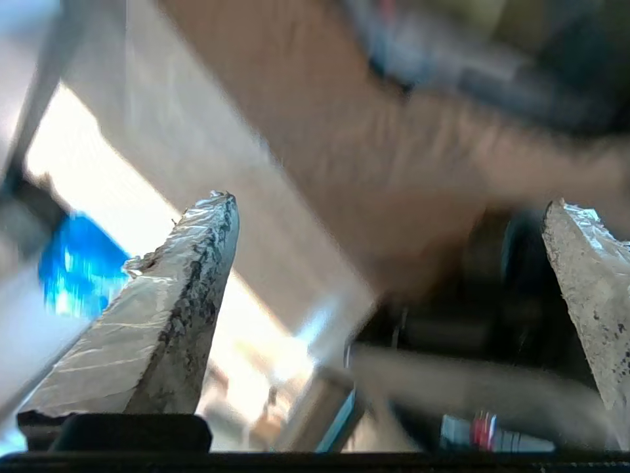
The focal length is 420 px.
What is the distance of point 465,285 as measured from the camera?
0.474 metres

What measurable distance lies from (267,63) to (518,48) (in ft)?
1.408

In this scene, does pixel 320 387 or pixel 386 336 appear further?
pixel 320 387

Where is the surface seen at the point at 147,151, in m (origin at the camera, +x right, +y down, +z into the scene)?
(-0.377, -0.193, 1.012)

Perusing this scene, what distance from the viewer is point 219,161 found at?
85.5 cm

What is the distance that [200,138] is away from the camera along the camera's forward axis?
0.838 m

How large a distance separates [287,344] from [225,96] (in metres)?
0.912

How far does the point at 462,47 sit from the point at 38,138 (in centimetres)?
151.2

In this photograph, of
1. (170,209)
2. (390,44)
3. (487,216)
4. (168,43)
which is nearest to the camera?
(390,44)

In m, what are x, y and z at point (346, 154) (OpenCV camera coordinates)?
(0.047, -0.121, 0.631)

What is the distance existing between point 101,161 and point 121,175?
7.3cm

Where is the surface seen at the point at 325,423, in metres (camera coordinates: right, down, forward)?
(0.039, 0.630, 1.437)

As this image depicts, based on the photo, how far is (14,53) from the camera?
0.665 meters

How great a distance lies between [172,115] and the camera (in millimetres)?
842

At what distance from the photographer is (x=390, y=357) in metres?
0.422

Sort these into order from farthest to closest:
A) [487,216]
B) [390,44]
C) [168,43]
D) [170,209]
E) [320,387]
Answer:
[320,387] > [170,209] > [168,43] > [487,216] > [390,44]

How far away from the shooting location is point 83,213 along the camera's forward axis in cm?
160.8

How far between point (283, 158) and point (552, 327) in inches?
19.79

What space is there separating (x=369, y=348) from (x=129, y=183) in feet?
3.251

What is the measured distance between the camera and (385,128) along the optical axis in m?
0.556

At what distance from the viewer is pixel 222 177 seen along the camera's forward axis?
2.931ft

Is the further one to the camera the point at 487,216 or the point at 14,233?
the point at 14,233

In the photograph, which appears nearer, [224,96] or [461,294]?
[461,294]
